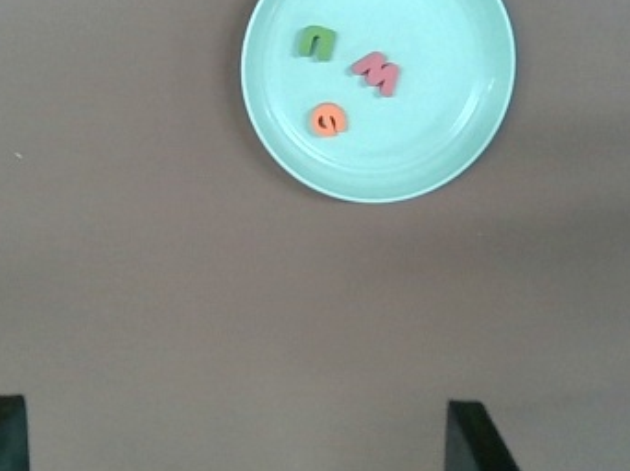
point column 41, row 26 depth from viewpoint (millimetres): 503
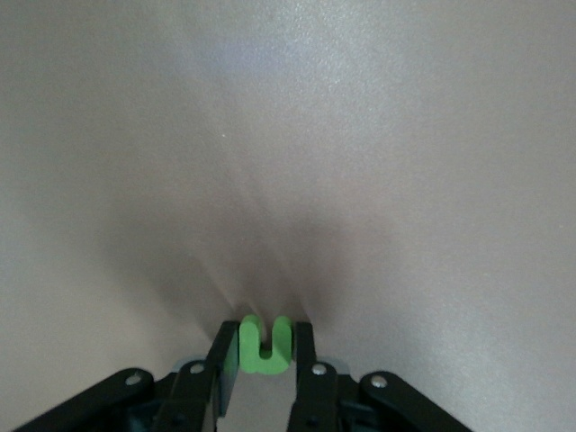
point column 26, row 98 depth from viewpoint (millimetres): 153
